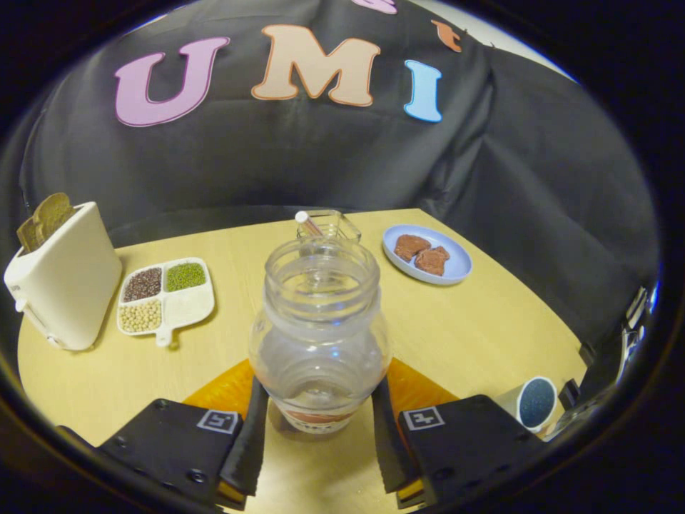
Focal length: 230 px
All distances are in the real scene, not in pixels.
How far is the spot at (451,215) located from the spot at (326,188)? 0.618 metres
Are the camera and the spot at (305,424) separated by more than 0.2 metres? no
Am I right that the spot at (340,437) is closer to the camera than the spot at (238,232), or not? yes
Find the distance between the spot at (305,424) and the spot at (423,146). 0.810 metres
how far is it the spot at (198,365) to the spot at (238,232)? 0.289 metres
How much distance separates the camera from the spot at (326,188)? 0.601 metres
